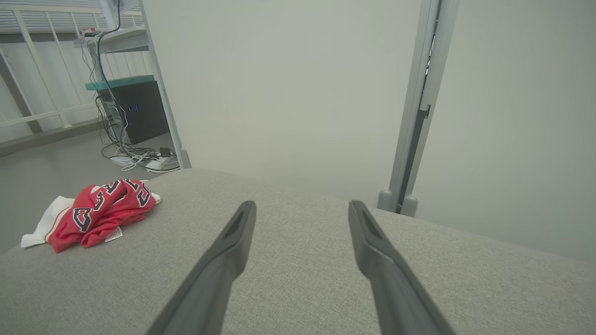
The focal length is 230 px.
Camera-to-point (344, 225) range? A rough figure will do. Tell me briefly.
Close to 15 inches.
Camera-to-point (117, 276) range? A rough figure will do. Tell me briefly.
Close to 12 inches.
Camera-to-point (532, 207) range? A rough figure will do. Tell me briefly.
Close to 21 inches.
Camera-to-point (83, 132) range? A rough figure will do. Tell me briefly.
Close to 94 inches.
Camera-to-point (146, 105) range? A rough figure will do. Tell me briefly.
Close to 81 inches.
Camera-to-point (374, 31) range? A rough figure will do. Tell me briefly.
Close to 22 inches.
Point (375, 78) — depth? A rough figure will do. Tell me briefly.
I'd estimate 23 inches.
